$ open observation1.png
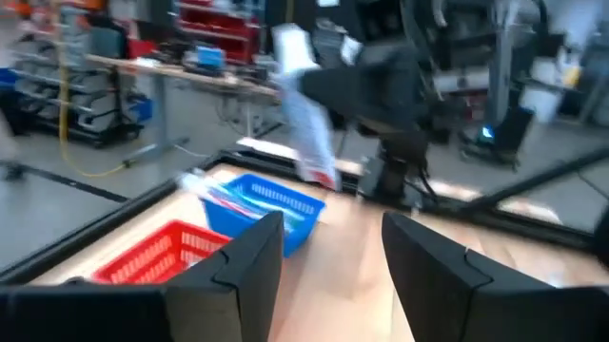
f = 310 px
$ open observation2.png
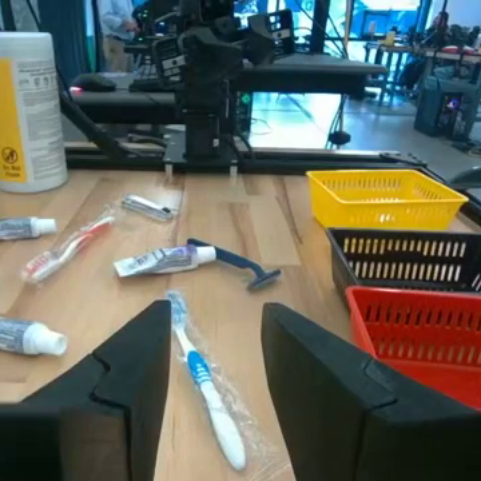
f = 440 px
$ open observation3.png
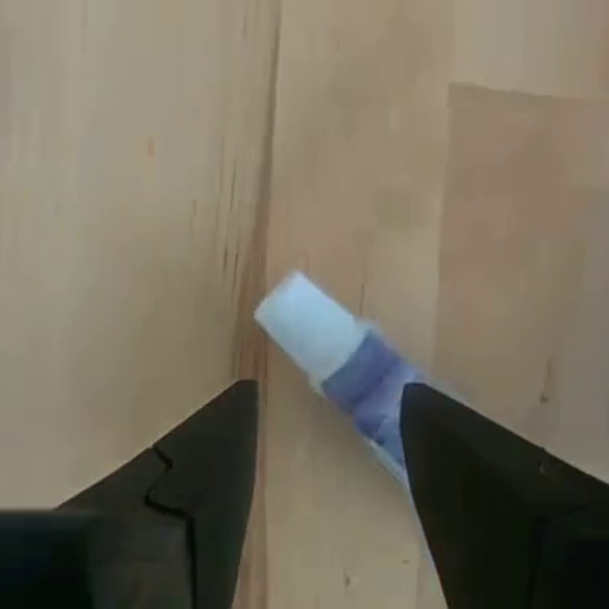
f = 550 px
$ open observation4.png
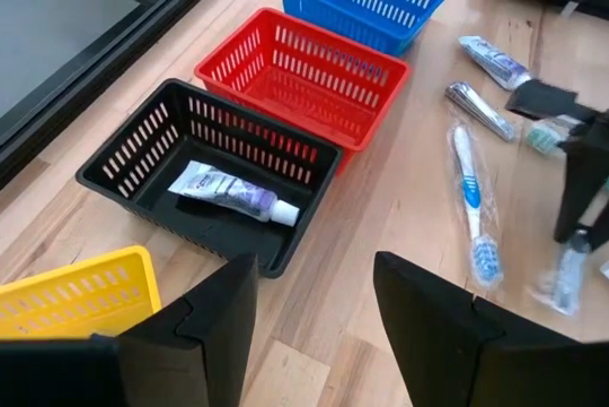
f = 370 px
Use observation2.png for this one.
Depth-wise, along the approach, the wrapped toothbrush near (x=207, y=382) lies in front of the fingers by 14.6 cm.
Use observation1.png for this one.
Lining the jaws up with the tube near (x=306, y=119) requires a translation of 1.1 cm left and 2.3 cm up.
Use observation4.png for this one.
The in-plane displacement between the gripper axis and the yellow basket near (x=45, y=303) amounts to 15.3 cm left and 7.2 cm down.
